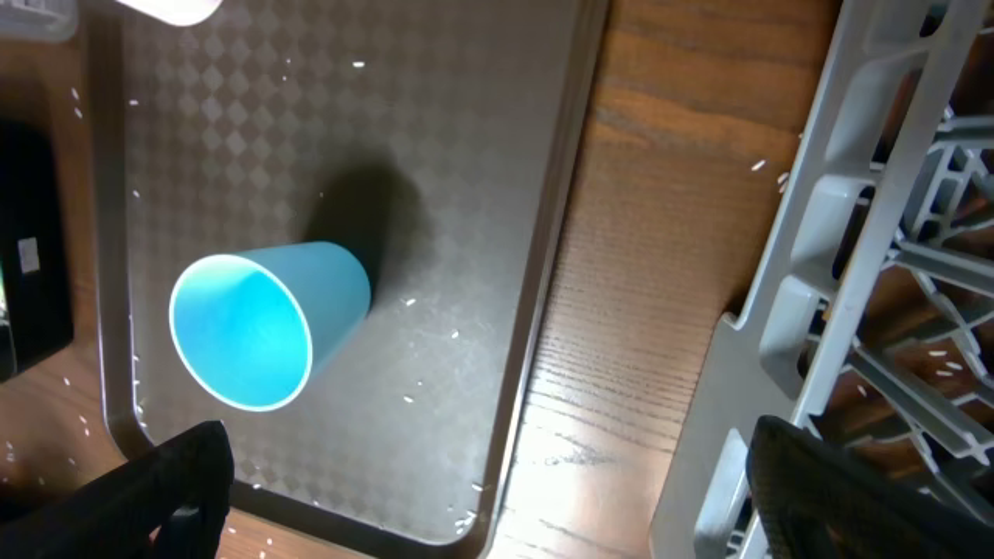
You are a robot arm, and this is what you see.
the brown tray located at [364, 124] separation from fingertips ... 237 mm
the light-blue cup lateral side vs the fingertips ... Left
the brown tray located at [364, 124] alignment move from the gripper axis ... Left: 74 mm / up: 31 mm
